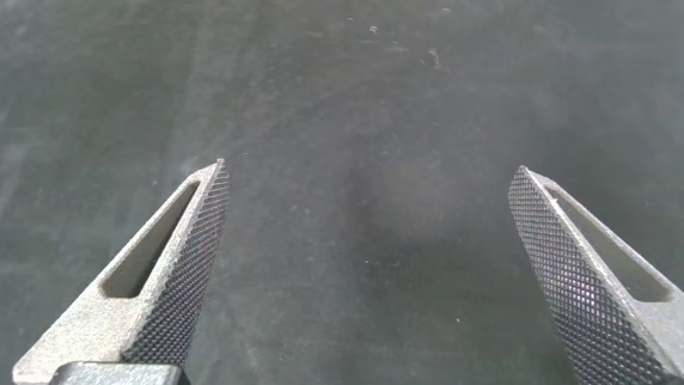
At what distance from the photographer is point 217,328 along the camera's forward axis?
182 millimetres

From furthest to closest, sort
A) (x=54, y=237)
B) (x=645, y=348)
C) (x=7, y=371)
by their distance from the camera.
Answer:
(x=54, y=237) > (x=7, y=371) > (x=645, y=348)

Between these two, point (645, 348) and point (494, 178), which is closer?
point (645, 348)

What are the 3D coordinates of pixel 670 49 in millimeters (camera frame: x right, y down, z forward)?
(201, -87, 237)

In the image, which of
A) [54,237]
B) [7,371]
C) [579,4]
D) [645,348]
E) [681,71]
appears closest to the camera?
[645,348]

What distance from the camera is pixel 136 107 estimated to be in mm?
227

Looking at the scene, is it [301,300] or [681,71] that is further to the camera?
[681,71]

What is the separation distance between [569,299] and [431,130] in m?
0.138

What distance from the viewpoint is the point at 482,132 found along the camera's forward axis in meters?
0.220

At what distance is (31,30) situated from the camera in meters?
0.247

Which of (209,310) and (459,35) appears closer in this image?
(209,310)

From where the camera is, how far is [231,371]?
175 mm

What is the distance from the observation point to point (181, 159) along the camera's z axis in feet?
0.703

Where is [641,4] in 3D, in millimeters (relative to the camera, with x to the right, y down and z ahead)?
(193, -121, 250)

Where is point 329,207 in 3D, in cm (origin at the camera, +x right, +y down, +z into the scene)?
(-0.7, 0.8, 20.4)

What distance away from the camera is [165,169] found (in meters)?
0.212

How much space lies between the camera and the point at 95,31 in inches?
9.74

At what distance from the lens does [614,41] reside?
240 mm

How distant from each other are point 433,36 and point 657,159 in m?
0.144

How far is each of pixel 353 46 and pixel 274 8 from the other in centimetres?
6.0

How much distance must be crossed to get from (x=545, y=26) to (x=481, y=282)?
6.73 inches

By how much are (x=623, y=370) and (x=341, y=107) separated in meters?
0.181

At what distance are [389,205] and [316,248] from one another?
44mm
